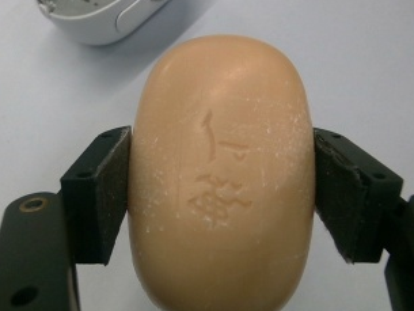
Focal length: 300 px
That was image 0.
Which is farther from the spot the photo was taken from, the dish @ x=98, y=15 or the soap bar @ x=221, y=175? The dish
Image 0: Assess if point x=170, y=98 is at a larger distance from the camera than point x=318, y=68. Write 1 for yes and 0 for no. 0
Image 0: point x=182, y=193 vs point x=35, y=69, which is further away Point x=35, y=69
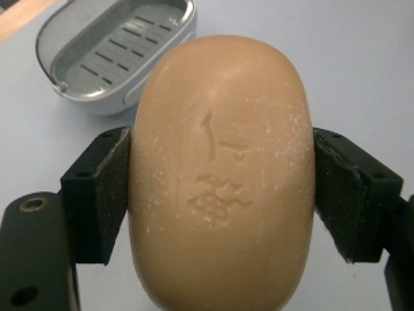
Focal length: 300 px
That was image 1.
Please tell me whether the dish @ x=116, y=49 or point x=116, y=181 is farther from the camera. The dish @ x=116, y=49
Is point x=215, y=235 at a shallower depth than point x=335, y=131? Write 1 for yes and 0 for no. 1
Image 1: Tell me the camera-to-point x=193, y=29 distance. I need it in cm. 25.1 centimetres
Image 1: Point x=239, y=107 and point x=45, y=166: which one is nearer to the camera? Point x=239, y=107
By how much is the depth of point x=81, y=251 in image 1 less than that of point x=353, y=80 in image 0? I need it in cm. 14.9 centimetres
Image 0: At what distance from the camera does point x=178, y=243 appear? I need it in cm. 8.0 centimetres
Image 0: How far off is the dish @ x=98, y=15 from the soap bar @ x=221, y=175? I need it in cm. 16.4 centimetres
